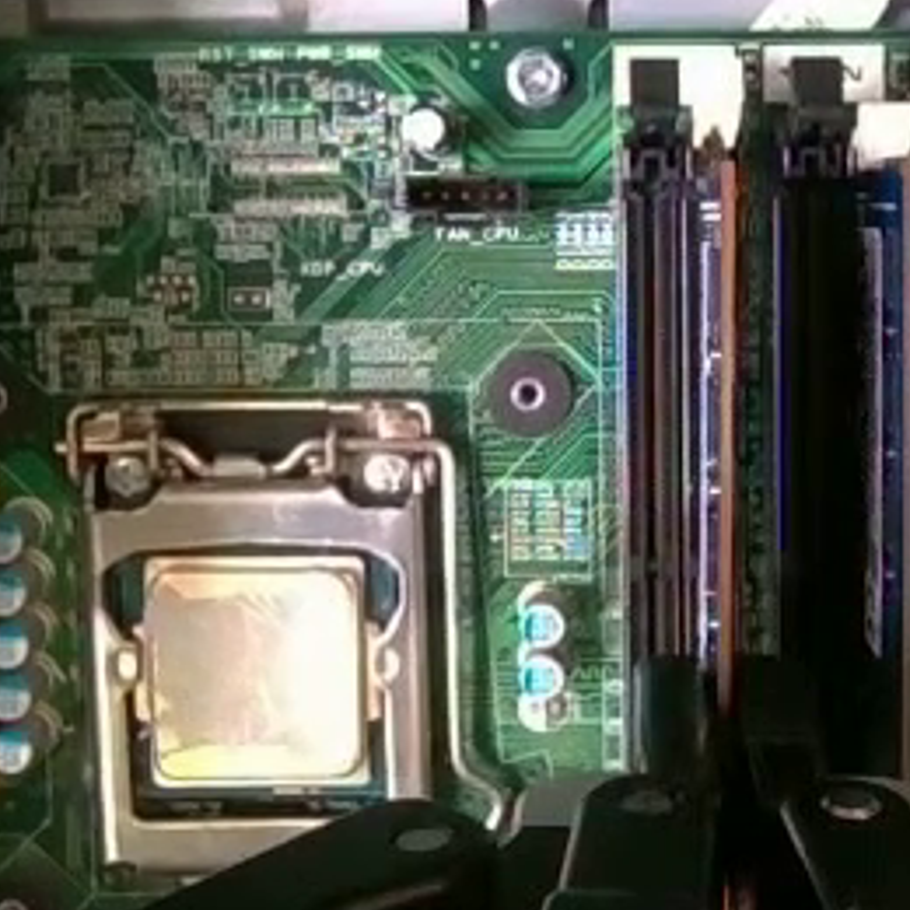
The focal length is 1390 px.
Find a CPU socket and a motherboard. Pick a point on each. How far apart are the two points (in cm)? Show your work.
CPU socket: pixel (264, 533), depth ≈ 19.0 cm
Motherboard: pixel (68, 463), depth ≈ 19.0 cm
Offset in the image plane ≈ 2.9 cm
Depth offset = 19.0 - 19.0 = 0.0 cm
Straight-line distance = √(offset in the image plane² + depth offset²) = √(2.9² + 0.0²) = 2.9 cm
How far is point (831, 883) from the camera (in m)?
0.101
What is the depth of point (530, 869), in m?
0.111
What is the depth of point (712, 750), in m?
0.135
